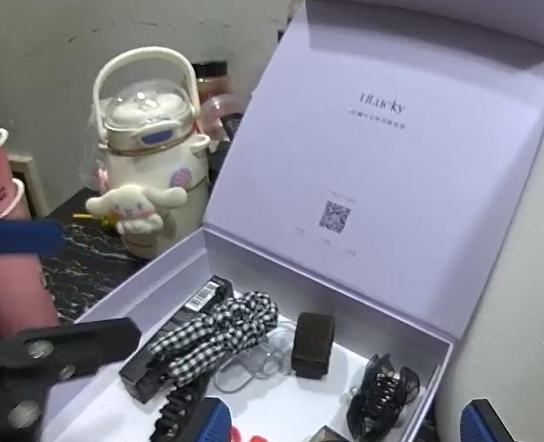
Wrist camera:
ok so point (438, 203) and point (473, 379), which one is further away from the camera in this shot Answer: It's point (438, 203).
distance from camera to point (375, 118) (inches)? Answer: Roughly 11.0 inches from the viewpoint.
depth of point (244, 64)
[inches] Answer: It's 21.3 inches away.
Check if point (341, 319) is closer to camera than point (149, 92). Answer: yep
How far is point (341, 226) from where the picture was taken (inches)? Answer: It's 11.0 inches away.
